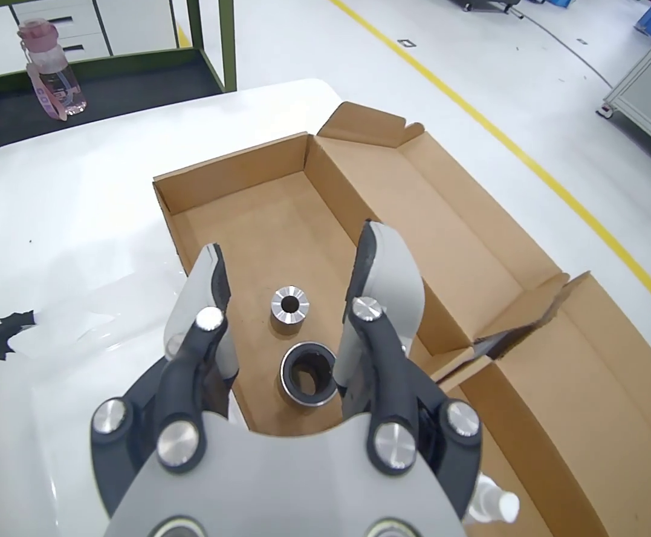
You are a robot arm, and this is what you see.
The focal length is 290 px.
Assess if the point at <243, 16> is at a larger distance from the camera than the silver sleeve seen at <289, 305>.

Yes

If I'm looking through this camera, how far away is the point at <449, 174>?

0.480 metres

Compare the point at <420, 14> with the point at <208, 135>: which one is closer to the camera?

The point at <208, 135>

